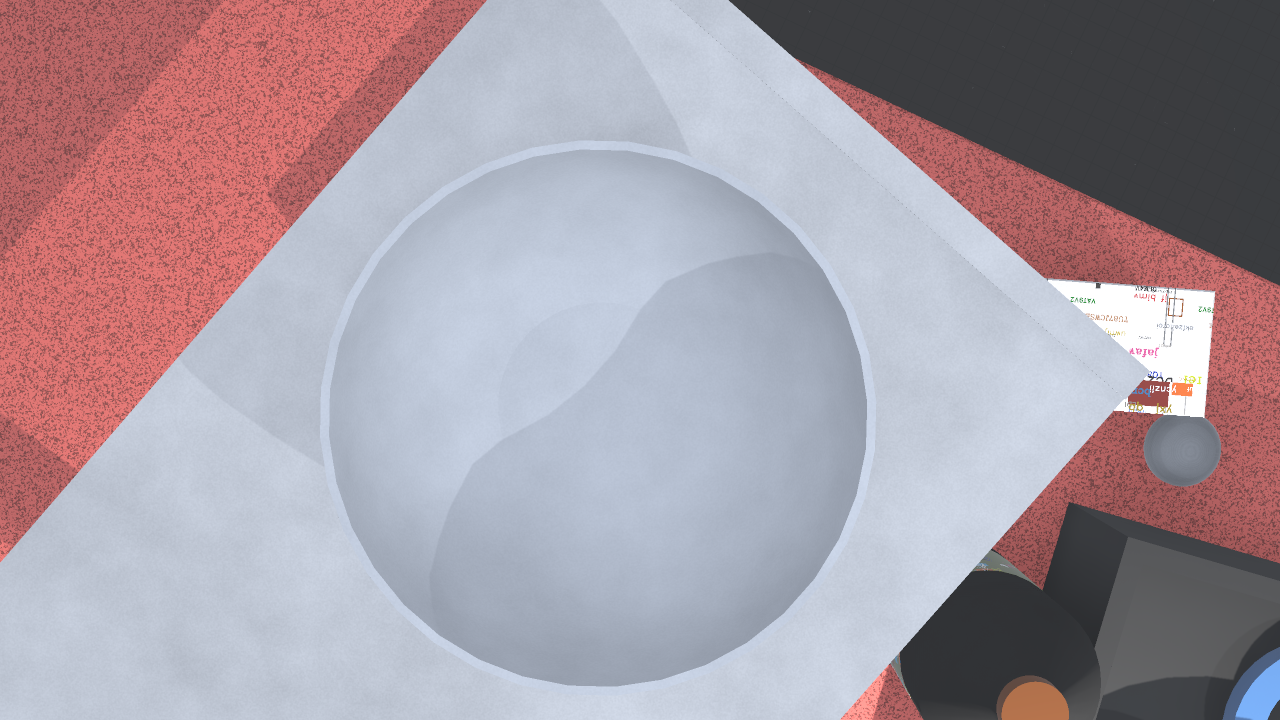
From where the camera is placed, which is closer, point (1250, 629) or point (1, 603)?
point (1, 603)

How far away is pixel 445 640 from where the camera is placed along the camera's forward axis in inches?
30.96

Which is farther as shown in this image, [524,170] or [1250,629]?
[1250,629]

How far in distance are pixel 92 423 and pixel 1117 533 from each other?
58.1 cm

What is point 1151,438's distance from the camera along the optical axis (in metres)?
1.328

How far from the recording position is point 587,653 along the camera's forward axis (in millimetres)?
810

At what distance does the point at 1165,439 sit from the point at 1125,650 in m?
0.130

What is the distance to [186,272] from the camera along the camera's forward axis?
1357 millimetres

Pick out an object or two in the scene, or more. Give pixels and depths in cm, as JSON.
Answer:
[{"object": "bottle", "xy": [1000, 653], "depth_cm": 109.0}, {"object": "bowl", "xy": [598, 418], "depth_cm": 85.0}]

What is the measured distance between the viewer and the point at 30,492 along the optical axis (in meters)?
1.363

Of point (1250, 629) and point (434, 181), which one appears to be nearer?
point (434, 181)

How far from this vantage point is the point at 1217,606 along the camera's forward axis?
53.49 inches

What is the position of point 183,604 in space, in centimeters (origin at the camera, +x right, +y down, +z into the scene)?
(-16.5, 8.9, 85.8)

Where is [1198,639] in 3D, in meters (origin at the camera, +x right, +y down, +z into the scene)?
(0.321, 0.160, 1.359)

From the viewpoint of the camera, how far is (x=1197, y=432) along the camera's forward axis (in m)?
1.318

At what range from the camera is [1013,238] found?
4.439ft

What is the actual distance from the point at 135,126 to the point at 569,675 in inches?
26.09

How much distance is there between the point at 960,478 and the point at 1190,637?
0.556 metres
